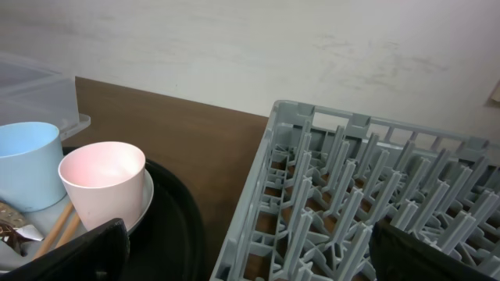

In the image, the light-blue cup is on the left.
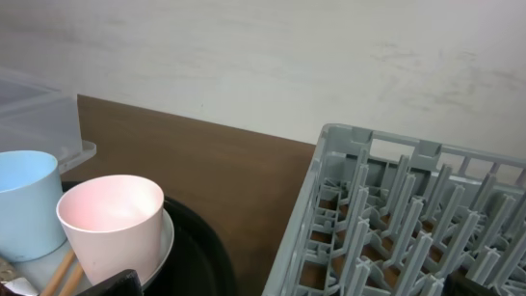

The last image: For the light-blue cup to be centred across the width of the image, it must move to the right.
